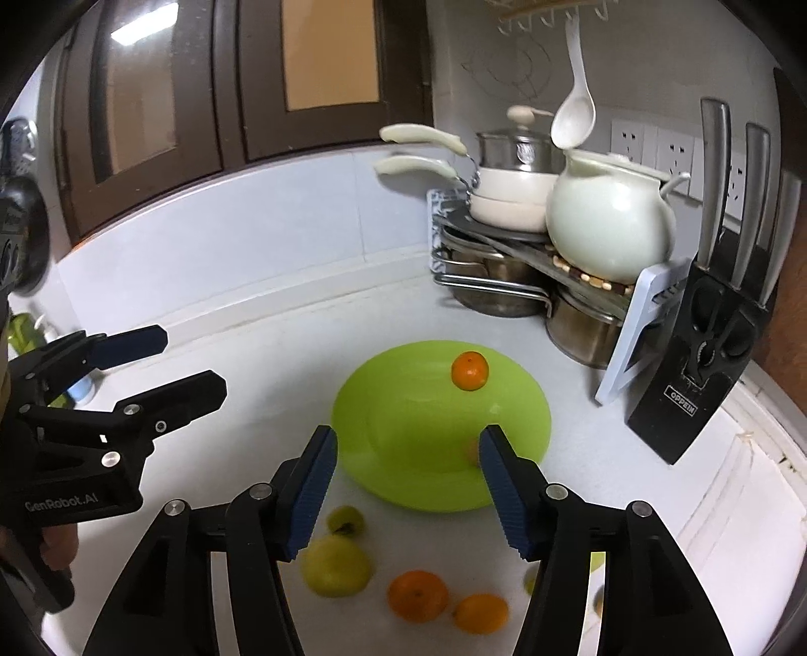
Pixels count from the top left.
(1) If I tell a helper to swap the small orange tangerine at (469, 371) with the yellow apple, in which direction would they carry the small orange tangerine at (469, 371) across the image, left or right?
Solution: left
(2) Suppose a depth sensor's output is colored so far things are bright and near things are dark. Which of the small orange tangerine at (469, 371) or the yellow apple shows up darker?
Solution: the yellow apple
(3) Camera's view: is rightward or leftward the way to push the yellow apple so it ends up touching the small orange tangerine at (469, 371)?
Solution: rightward
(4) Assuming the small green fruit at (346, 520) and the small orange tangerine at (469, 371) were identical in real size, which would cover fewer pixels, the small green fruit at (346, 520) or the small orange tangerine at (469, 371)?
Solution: the small orange tangerine
